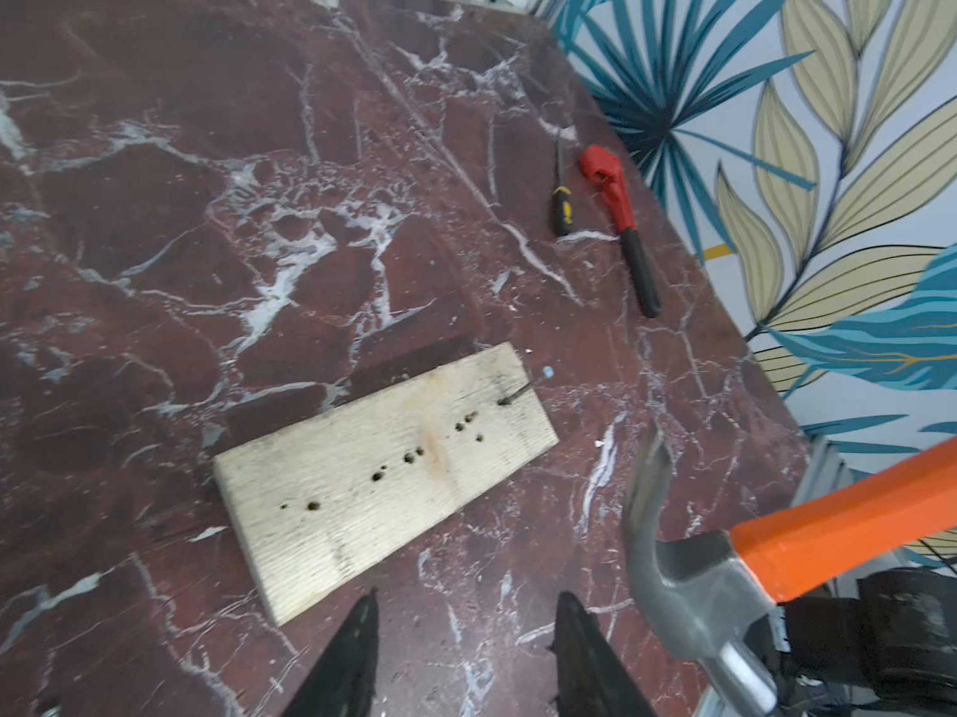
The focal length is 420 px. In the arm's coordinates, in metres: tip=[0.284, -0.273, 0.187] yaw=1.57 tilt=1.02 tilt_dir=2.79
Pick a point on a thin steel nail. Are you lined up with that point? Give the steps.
Thin steel nail: at (513, 396)
Spot straight below the gripper: (326, 603)
Error right in the image ≈ 0.109 m
Error up in the image ≈ 0.119 m
Image right, in the arm's axes = (cos(yaw), sin(yaw)) = (cos(1.57), sin(1.57)) = (0.001, 1.000)
Image up, in the arm's axes = (-sin(yaw), cos(yaw)) = (-1.000, 0.001)
Move = error right × image right + error up × image up = 0.109 × (0.001, 1.000) + 0.119 × (-1.000, 0.001) = (-0.119, 0.109) m
New position = tip + move = (0.284, -0.273) + (-0.119, 0.109) = (0.165, -0.164) m
Length of the move = √((-0.119)² + 0.109²) = 0.161 m
Lined up (within 0.02 m)? 0.161 ≥ 0.02, so no
